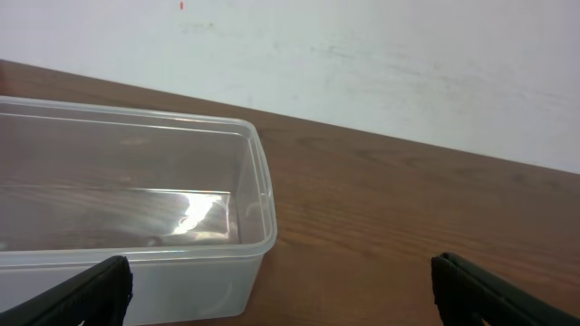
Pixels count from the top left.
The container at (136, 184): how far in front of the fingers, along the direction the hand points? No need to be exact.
roughly 23 centimeters
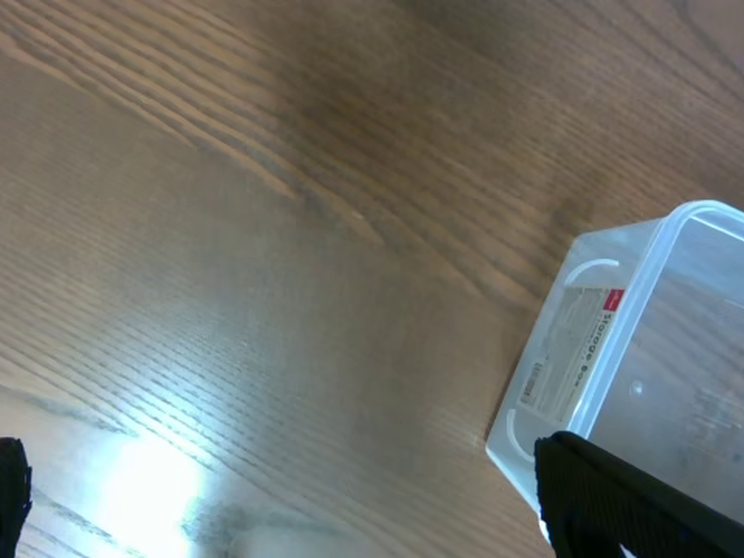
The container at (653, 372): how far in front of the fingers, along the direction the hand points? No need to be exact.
roughly 21 centimeters
